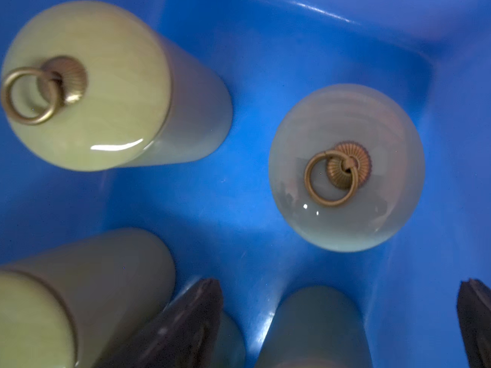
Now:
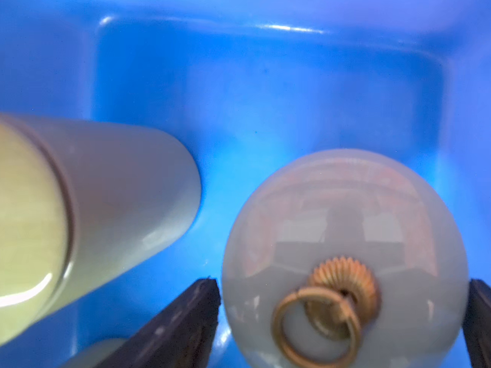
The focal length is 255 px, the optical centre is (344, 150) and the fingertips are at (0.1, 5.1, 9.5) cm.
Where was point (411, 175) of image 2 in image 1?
[401, 109]
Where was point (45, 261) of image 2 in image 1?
[146, 127]
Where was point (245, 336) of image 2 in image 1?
[282, 186]
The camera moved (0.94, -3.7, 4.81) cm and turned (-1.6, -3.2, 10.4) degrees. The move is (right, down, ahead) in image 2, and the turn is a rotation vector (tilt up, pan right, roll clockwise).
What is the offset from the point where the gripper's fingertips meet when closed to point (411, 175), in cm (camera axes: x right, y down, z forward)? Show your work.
Same point in image 1: (401, 109)
Lens distortion: small
Without the rotation = (401, 109) rotated by (1.6, 3.2, -10.4) degrees = (407, 90)
Parallax in y = 90 - 175 = -85 px
Pixels from centre = 90 - 150 = -60 px
Depth = (focal length · move down - pixels from centre · move ahead) / parallax = (255 · (-3.7) - (-60) · 4.81) / (-85) = (-943.5 - (-288.6)) / (-85) = -654.9 / (-85) = 7.7 cm
Right of the camera = (x - centre x) · depth / focal length = (411 - 344) · 7.7 / 255 = 2.0 cm
Down from the camera = (y - centre y) · depth / focal length = (175 - 150) · 7.7 / 255 = 0.8 cm
From the fingertips = (right, down, depth) - fingertips = (2.0, 0.8, 7.7) - (0.1, 5.1, 9.5) = (1.9, -4.3, -1.8) cm
Between the fingers? no
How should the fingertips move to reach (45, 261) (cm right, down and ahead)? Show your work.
Same point in image 1: (146, 127)
Lens distortion: small
Without the rotation = (146, 127) rotated by (1.6, 3.2, -10.4) degrees = (166, 154)
Parallax in x = 166 - 45 = 121 px
Pixels from centre = 166 - 344 = -178 px
Depth = (focal length · move right - pixels from centre · move ahead) / parallax = (255 · 0.94 - (-178) · 4.81) / 121 = (239.7 - (-856.18)) / 121 = 1095.88 / 121 = 9.1 cm
Right of the camera ≈ -10.7 cm
Down from the camera ≈ 3.7 cm
From the fingertips = (right, down, depth) - fingertips = (-10.7, 3.7, 9.1) - (0.1, 5.1, 9.5) = (-10.8, -1.4, -0.4) cm
Between the fingers? no
